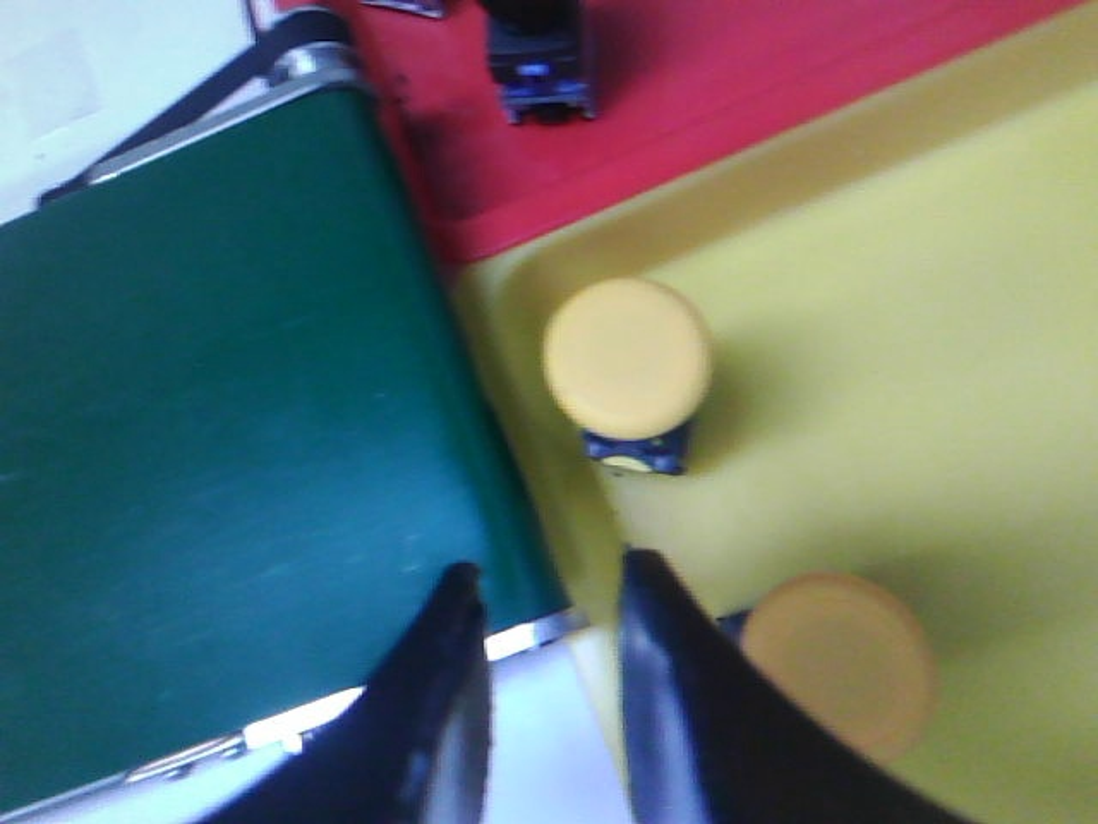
The yellow button seen at x=627, y=364 is approximately 1.5 in in width.
The yellow tray seen at x=886, y=265 is at a depth of 10.5 in.
The straight-line distance between the yellow tray seen at x=886, y=265 and the yellow button seen at x=627, y=364 is 4.7 in.
